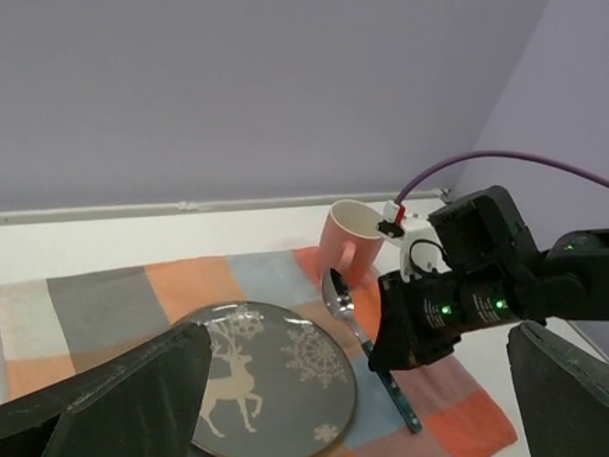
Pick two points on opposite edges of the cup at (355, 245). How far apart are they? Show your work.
Real size ≈ 7.4 cm
Opposite edges: (322, 234), (377, 252)
Size in the image = √((377 - 322)² + (252 - 234)²) = 58 px
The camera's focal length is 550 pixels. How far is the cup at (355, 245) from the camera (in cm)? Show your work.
Depth = focal length × real size / size in the image = 550 × 7.4 / 58 = 70.2 cm
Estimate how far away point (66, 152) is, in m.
0.652
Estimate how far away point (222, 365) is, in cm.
57.3
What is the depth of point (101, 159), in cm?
68.1
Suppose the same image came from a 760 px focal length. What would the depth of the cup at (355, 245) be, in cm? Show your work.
Depth = focal length × real size / size in the image = 760 × 7.4 / 58 = 97.0 cm
